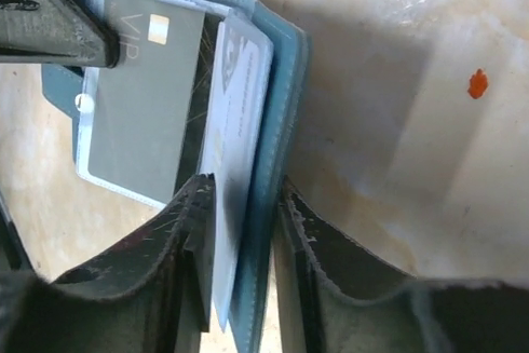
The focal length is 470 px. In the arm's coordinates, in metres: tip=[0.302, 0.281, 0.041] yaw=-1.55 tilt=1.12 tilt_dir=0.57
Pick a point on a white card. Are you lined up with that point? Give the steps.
White card: pixel (242, 43)
Where the gripper would land if lowered vertically: (299, 177)
Offset right in the image ~ 0.008 m, ignoring height (the point only appears left of the landing spot because of the viewpoint)
Offset up in the image ~ 0.043 m
Image right, in the arm's axes = (cos(yaw), sin(yaw)) = (cos(-1.55), sin(-1.55)) = (0.021, -1.000)
Image up, in the arm's axes = (-sin(yaw), cos(yaw)) = (1.000, 0.021)
Move = offset right * image right + offset up * image up = 0.008 * (0.021, -1.000) + 0.043 * (1.000, 0.021) = (0.043, -0.007) m
New position = tip + move = (0.302, 0.281) + (0.043, -0.007) = (0.345, 0.274) m
Length of the move = sqrt(0.043**2 + (-0.007)**2) = 0.044 m
Lined up (within 0.02 m)? 0.044 >= 0.02, so no
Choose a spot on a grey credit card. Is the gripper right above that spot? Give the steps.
Grey credit card: pixel (153, 90)
Where the gripper would land if lowered vertically: (299, 177)
Offset right in the image ~ -0.060 m
Offset up in the image ~ 0.032 m
Image right, in the arm's axes = (cos(yaw), sin(yaw)) = (cos(-1.55), sin(-1.55)) = (0.021, -1.000)
Image up, in the arm's axes = (-sin(yaw), cos(yaw)) = (1.000, 0.021)
Move = offset right * image right + offset up * image up = -0.060 * (0.021, -1.000) + 0.032 * (1.000, 0.021) = (0.031, 0.061) m
New position = tip + move = (0.302, 0.281) + (0.031, 0.061) = (0.333, 0.342) m
Length of the move = sqrt(0.031**2 + 0.061**2) = 0.068 m
Lined up (within 0.02 m)? 0.068 >= 0.02, so no
